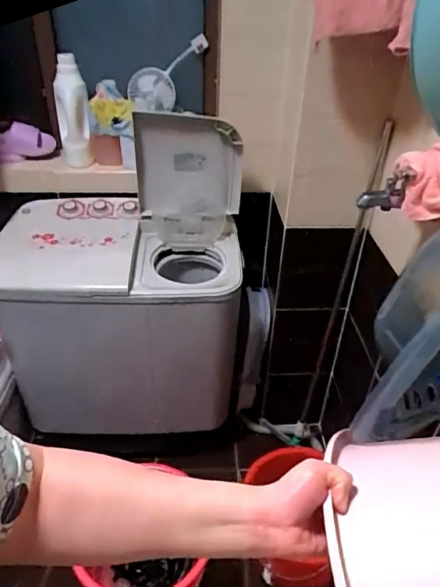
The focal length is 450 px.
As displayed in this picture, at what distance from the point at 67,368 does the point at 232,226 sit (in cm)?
71.5

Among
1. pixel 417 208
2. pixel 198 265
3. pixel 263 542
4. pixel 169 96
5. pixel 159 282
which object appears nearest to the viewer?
pixel 263 542

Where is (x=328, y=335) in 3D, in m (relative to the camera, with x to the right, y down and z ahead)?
(0.392, 0.152, 1.630)

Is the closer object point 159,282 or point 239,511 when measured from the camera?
point 239,511

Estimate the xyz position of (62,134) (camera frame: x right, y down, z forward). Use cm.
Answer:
(-54.5, -54.8, 154.9)

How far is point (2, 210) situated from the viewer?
1.502m

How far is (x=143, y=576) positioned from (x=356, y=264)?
3.666ft

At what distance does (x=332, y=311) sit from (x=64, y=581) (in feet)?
3.876

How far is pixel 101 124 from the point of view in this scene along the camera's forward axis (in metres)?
1.510

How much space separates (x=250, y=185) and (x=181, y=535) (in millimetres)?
1450

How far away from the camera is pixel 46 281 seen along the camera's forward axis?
1324mm

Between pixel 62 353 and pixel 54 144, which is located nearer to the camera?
pixel 62 353

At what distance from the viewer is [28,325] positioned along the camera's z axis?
134.1 cm

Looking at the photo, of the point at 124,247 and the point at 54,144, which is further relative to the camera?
the point at 54,144

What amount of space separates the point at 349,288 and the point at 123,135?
906 millimetres

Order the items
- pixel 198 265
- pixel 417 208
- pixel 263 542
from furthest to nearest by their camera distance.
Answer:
pixel 198 265, pixel 417 208, pixel 263 542

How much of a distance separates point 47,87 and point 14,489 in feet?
4.787

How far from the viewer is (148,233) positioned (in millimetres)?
1492

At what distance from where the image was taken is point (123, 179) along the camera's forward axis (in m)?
1.566

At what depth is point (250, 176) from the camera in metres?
1.662

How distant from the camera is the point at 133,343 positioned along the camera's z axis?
4.446ft

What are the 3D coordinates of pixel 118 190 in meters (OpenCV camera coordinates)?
(-0.357, -0.365, 1.584)

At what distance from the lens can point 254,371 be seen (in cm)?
187.1
